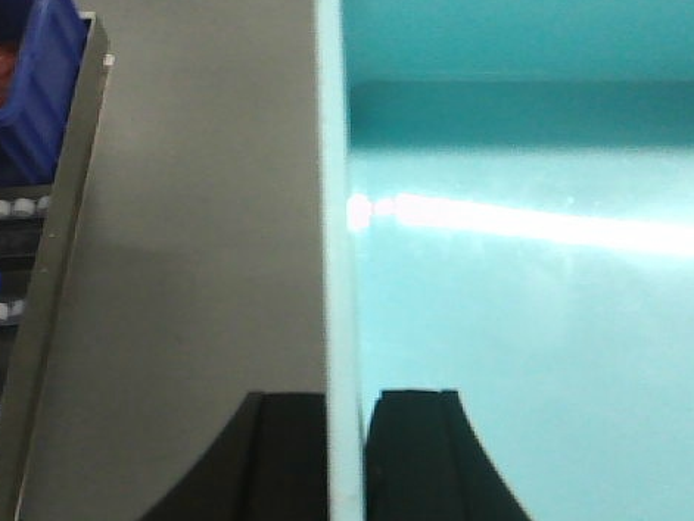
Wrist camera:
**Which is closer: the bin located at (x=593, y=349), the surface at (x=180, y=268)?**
The bin located at (x=593, y=349).

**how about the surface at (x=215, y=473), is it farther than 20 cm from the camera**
No.

